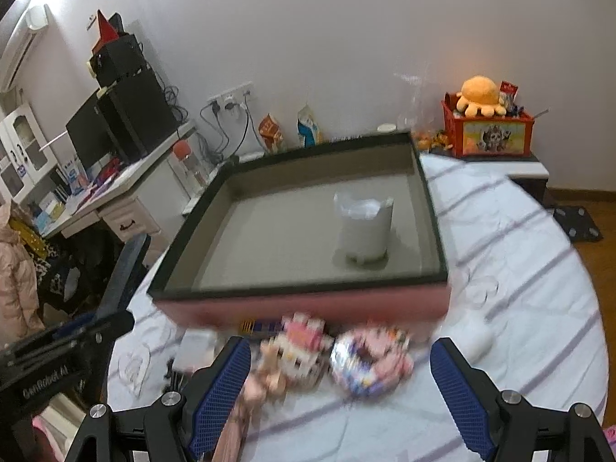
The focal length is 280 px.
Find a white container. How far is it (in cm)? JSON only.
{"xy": [365, 230], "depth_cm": 24.4}
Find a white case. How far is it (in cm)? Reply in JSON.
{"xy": [474, 337], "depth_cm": 18.0}
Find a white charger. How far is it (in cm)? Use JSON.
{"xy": [194, 348], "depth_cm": 22.9}
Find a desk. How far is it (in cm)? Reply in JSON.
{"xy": [117, 202], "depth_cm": 83.6}
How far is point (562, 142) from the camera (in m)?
0.929
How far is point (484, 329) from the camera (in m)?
0.182
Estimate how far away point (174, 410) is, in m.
0.066
